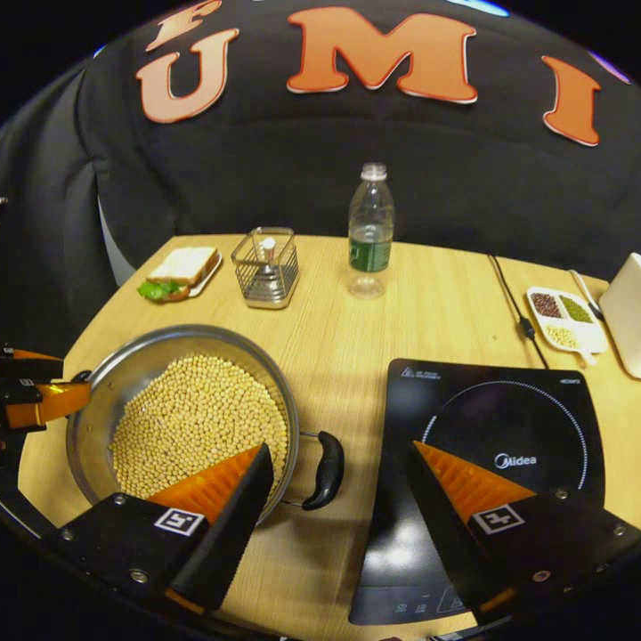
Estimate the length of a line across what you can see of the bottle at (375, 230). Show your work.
Real size ~ 5.9 cm
Opposite edges: (349, 230), (393, 230)
Size in the image = 393 - 349 = 44 px
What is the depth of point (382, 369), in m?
0.344
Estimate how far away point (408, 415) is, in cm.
24.8
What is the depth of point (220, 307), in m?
0.436
